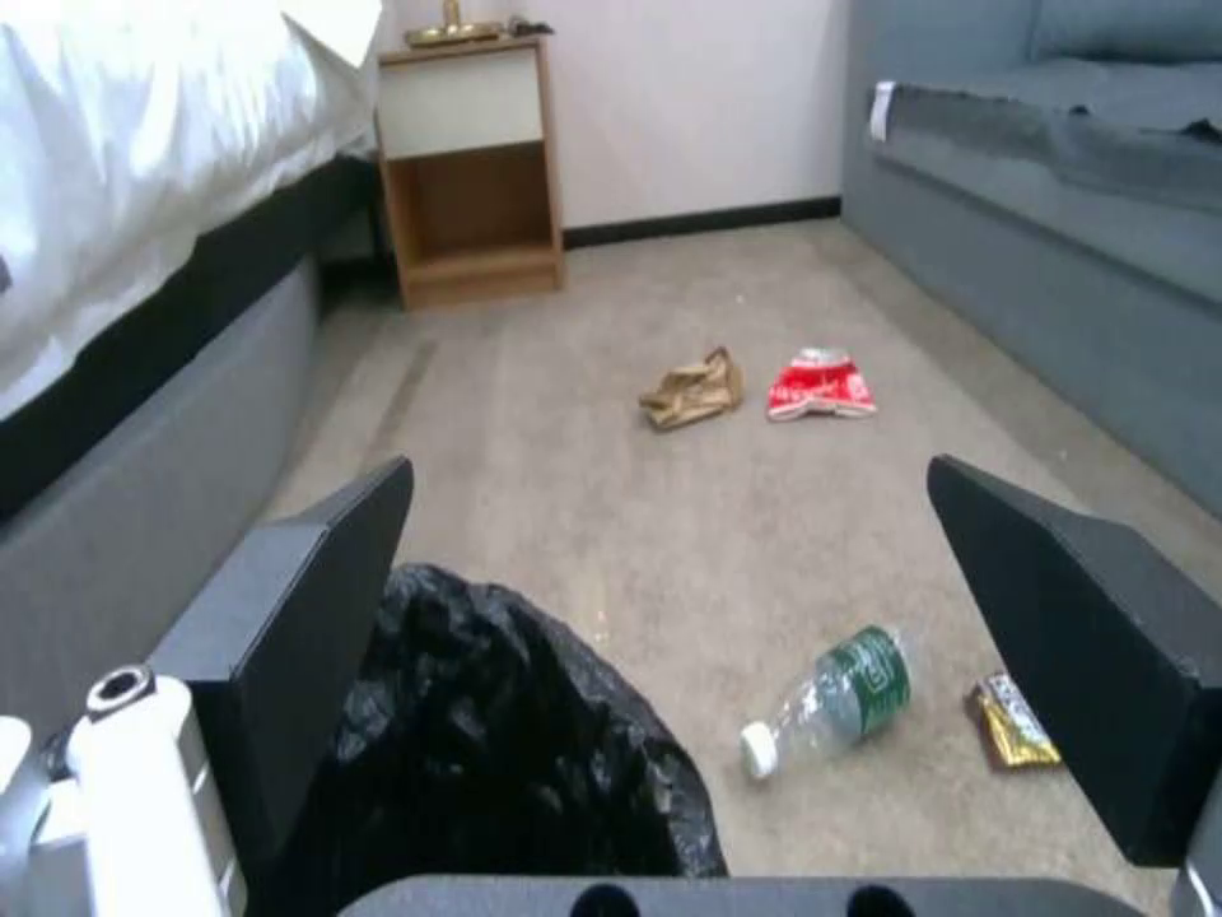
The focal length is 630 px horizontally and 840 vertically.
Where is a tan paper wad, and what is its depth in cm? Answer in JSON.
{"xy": [690, 391], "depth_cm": 100.0}
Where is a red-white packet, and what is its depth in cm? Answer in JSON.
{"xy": [822, 383], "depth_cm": 99.8}
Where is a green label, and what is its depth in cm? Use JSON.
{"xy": [877, 680], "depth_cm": 52.2}
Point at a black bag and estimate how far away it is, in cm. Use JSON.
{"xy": [511, 750], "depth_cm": 27.1}
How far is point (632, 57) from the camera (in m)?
1.68
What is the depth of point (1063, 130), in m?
0.87
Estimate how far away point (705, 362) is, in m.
1.01
